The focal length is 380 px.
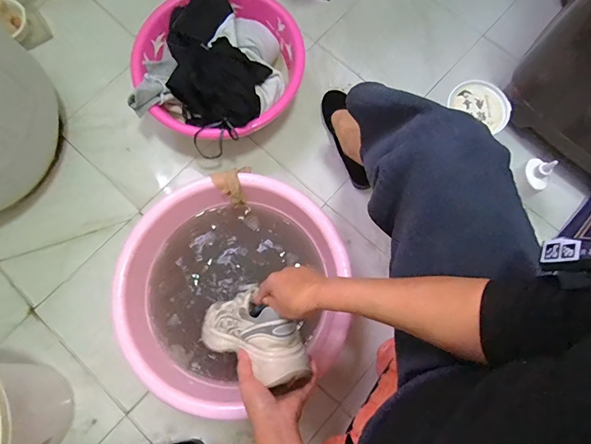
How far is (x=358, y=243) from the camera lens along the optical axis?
84.4 centimetres

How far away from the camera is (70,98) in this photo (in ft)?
3.042

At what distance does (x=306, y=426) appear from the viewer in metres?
0.742

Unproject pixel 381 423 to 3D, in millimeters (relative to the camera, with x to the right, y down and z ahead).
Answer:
(94, 219, 420)

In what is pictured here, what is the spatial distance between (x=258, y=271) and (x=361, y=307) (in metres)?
0.350

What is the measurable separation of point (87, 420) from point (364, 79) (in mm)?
952

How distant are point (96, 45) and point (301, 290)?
34.41 inches

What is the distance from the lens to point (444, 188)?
16.64 inches

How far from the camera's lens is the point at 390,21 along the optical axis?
100.3 centimetres

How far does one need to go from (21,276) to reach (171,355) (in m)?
0.390

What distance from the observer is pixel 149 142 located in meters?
0.900

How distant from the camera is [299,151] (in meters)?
0.888

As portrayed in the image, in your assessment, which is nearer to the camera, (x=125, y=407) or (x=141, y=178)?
(x=125, y=407)

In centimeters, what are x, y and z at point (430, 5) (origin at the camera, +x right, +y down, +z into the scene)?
(35.9, -57.6, 102.6)

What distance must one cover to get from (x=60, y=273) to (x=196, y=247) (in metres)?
0.310

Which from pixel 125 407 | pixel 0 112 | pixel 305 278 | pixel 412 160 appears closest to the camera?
pixel 412 160

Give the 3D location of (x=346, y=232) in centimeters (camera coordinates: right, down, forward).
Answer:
(11.3, 2.4, 85.6)

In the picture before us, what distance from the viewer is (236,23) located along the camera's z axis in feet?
2.714

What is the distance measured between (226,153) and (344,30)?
425mm

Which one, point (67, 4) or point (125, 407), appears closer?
point (125, 407)

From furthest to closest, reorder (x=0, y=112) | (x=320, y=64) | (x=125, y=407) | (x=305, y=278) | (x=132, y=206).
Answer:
(x=320, y=64), (x=132, y=206), (x=125, y=407), (x=0, y=112), (x=305, y=278)

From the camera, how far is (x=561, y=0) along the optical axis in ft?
3.246

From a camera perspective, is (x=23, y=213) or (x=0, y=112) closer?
(x=0, y=112)
